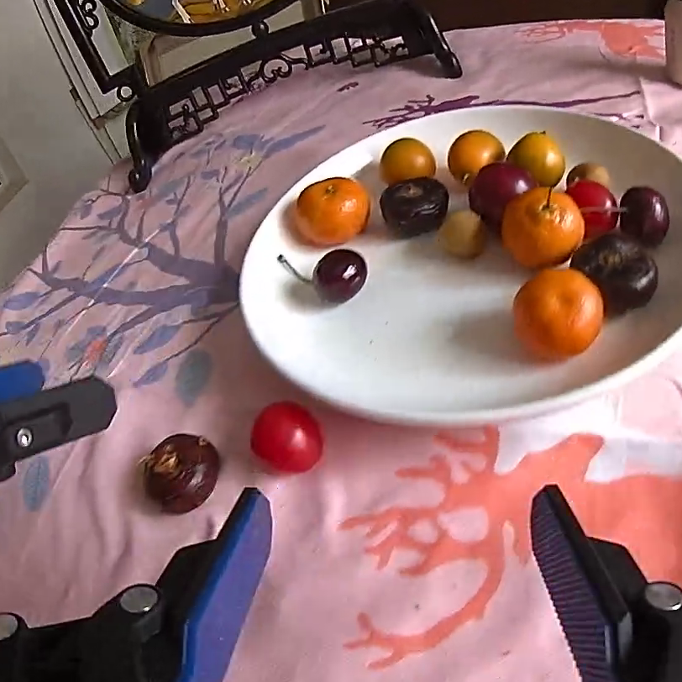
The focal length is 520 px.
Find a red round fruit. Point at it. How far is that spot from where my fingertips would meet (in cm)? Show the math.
Where the fingertips would meet: pixel (409, 507), depth ≈ 12.9 cm
Red round fruit: pixel (287, 437), depth ≈ 21.0 cm
Ahead = object depth - fingertip depth = 21.0 - 12.9 = 8.1 cm
Right of the fingertips ≈ -5.0 cm
Down from the fingertips ≈ -0.7 cm
Distance = √(ahead² + right² + down²) = √(8.1² + (-5.0)² + (-0.7)²) = 9.5 cm
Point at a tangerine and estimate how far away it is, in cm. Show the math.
Position in the image: (558, 307)
Edge pixels: (513, 314), (604, 314)
Apparent size = 604 - 513 = 91 px
True size ≈ 3.8 cm
Depth = focal length × true size / apparent size = 520 × 3.8 / 91 = 21.7 cm
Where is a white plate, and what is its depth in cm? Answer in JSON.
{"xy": [427, 349], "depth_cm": 24.1}
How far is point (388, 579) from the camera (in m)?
0.183
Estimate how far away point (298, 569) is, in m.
0.193
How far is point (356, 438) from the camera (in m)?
0.227
